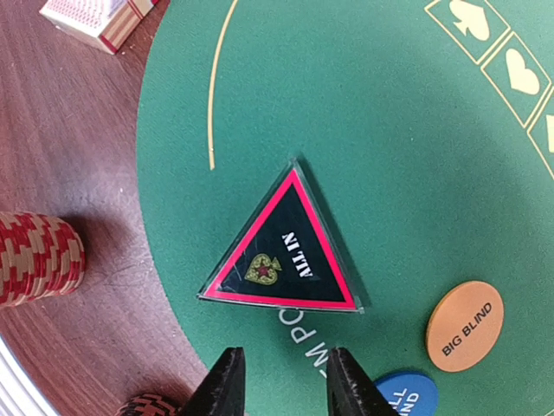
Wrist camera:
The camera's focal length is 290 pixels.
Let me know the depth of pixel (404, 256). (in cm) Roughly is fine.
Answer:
12 centimetres.
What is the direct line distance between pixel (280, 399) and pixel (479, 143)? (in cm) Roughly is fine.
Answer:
16 centimetres.
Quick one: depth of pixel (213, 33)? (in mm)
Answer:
123 millimetres.
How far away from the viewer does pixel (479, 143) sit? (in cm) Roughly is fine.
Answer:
12 centimetres.
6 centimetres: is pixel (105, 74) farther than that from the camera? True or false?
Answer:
True.
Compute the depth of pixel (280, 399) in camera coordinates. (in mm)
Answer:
120 millimetres.
